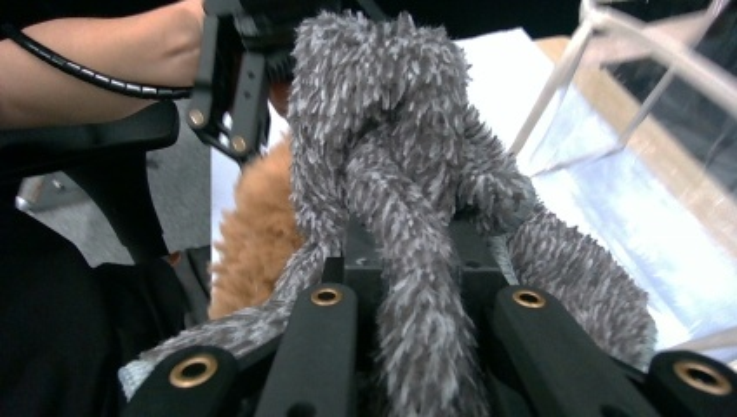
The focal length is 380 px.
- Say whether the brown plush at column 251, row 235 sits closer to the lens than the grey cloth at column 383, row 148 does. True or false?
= False.
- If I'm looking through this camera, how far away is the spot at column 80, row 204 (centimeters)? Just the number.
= 126.7
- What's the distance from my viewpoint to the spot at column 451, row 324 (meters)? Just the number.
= 0.068
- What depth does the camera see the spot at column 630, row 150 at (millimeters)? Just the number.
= 468
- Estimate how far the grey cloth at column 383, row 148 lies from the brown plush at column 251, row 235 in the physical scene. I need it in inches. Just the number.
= 3.0
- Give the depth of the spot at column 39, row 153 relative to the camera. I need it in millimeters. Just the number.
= 425
